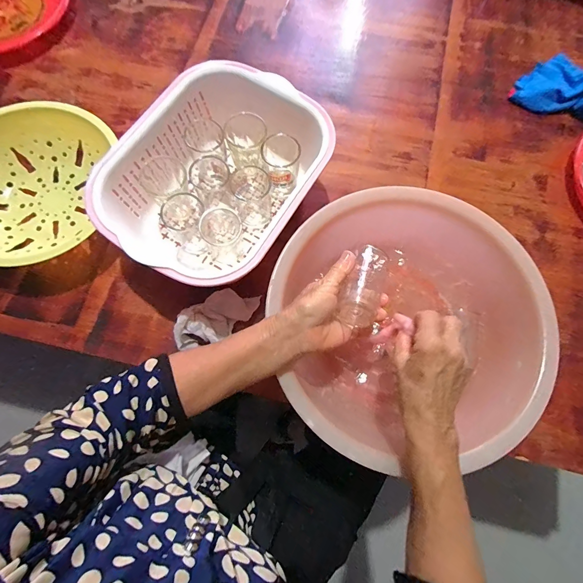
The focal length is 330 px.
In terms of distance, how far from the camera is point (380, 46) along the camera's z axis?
63.4 cm

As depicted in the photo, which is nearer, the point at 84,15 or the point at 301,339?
the point at 301,339

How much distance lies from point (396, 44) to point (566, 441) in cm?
72.9

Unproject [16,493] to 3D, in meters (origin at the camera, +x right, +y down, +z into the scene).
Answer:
(-0.176, 0.129, 0.209)

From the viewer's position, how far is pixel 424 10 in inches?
25.93

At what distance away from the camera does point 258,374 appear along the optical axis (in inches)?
13.12

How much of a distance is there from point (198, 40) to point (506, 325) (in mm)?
706

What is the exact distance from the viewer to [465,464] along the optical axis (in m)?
0.335

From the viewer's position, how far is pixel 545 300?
0.384 meters

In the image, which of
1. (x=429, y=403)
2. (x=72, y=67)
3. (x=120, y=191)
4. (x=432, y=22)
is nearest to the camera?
(x=429, y=403)

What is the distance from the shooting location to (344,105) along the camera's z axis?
1.927 feet

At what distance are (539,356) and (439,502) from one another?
0.707ft

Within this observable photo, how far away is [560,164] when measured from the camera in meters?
0.565

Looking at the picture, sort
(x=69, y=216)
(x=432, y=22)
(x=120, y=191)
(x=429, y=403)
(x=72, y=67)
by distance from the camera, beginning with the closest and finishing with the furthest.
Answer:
(x=429, y=403) < (x=120, y=191) < (x=69, y=216) < (x=72, y=67) < (x=432, y=22)

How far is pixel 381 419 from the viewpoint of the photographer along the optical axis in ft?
1.400

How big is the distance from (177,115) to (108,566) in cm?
49.1

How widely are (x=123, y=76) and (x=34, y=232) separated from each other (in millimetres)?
315

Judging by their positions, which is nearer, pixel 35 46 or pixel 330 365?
pixel 330 365

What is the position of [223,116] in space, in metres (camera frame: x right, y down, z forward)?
(-0.104, -0.268, 0.500)

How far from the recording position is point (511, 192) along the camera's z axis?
1.792 ft

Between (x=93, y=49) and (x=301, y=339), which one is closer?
(x=301, y=339)

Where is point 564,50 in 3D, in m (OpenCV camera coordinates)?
(0.531, -0.470, 0.637)

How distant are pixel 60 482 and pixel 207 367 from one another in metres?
0.135
